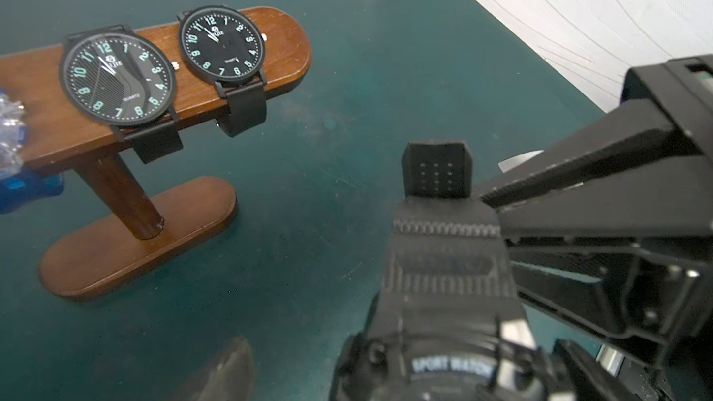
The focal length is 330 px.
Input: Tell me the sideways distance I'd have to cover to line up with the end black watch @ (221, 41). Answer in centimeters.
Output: Something like 9.1 cm to the left.
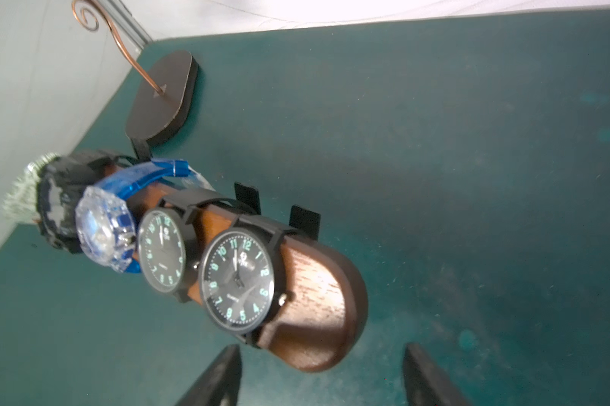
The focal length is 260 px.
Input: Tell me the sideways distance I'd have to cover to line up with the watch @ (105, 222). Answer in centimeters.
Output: Something like 11.5 cm to the left.
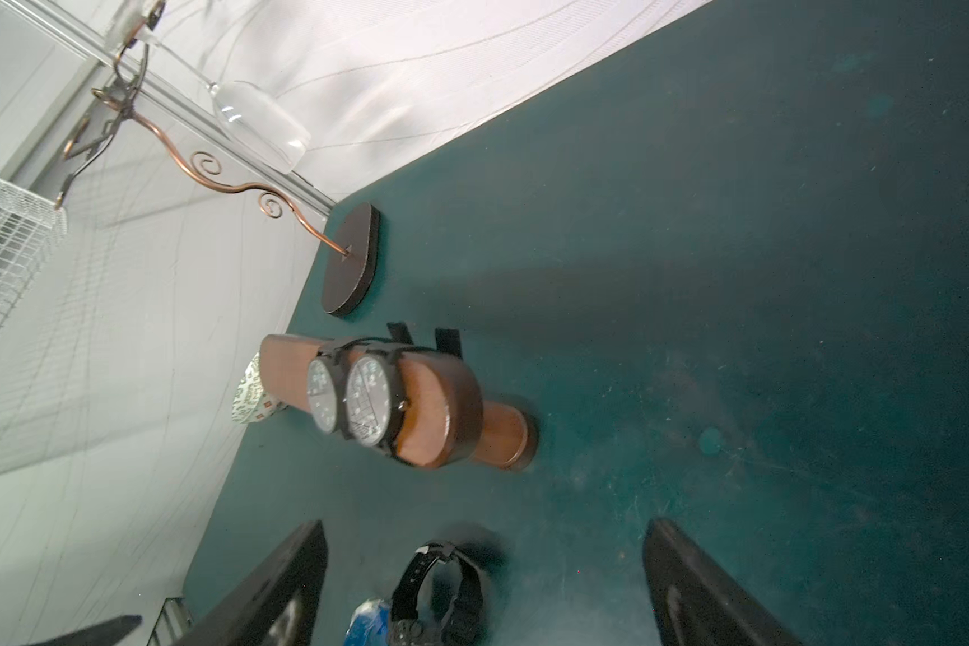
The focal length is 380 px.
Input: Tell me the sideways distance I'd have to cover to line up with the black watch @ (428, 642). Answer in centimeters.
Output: Something like 3.4 cm to the left.
